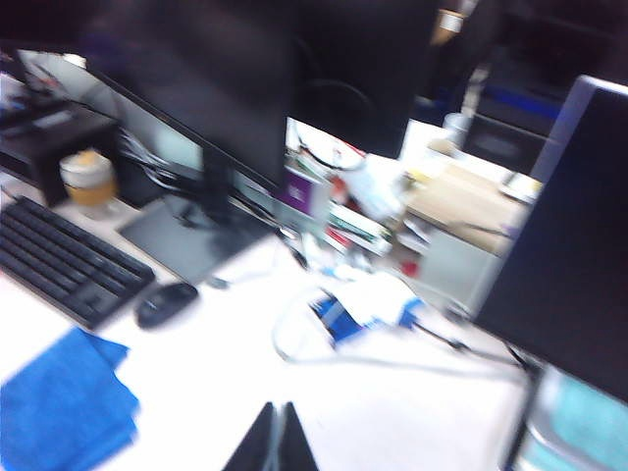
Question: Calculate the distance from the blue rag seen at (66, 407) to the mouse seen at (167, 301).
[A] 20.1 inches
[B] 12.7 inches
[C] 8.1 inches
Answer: [C]

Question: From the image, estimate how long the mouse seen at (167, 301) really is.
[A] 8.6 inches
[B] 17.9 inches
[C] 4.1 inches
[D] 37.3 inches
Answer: [C]

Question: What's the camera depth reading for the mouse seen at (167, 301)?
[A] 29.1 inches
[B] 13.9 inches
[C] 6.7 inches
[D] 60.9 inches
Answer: [A]

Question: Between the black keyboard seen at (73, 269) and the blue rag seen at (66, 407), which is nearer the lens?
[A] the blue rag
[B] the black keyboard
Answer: [A]

